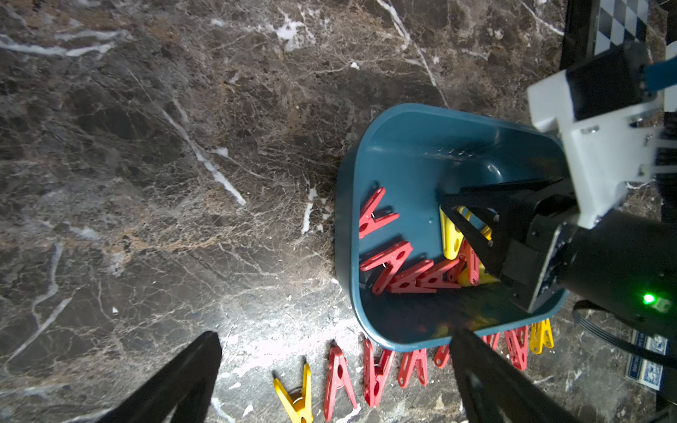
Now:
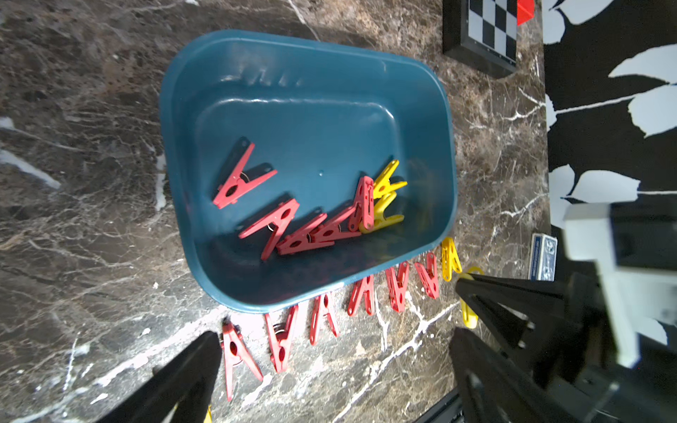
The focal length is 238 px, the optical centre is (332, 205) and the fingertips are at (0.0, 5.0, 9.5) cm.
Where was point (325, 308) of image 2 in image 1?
[419, 353]
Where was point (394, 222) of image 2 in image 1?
[490, 281]
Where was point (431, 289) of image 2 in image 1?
[519, 358]
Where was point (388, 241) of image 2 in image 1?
[486, 300]
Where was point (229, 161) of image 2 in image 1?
[365, 201]
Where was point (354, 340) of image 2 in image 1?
[436, 392]
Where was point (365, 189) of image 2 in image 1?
[470, 244]
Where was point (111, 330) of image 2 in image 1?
[253, 329]
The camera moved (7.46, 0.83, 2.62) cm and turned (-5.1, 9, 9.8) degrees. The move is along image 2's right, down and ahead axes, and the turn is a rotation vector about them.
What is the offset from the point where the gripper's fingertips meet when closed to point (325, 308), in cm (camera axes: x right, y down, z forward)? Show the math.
In image 1: (419, 353)
Lens distortion: small
With the camera's turn undone = (419, 353) rotated by (5.1, -9, -9.8) degrees = (395, 307)
Shift in x = 395 - 325 = 70 px
Pixels from centre = 395 - 332 = 63 px
Depth = (focal length * move right - pixels from centre * move ahead) / shift = (238 * 7.46 - 63 * 2.62) / 70 = (1775.48 - 165.06) / 70 = 1610.42 / 70 = 23.0 cm
Right of the camera: about -0.7 cm
Down from the camera: about 9.4 cm
Offset = (right, down, depth) - fingertips = (-0.7, 9.4, 23.0) - (0.0, 5.0, 9.5) = (-0.7, 4.4, 13.5) cm
Would closing now pinch that exact spot? no
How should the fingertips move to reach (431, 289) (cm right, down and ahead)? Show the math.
In image 1: (519, 358)
Lens distortion: small
With the camera's turn undone = (519, 358) rotated by (5.1, -9, -9.8) degrees = (476, 290)
Shift in x = 476 - 431 = 45 px
Pixels from centre = 476 - 332 = 144 px
Depth = (focal length * move right - pixels from centre * move ahead) / shift = (238 * 7.46 - 144 * 2.62) / 45 = (1775.48 - 377.28) / 45 = 1398.2 / 45 = 31.1 cm
Right of the camera: about 13.0 cm
Down from the camera: about 10.3 cm
Offset = (right, down, depth) - fingertips = (13.0, 10.3, 31.1) - (0.0, 5.0, 9.5) = (13.0, 5.3, 21.6) cm
Would closing now pinch that exact spot? no
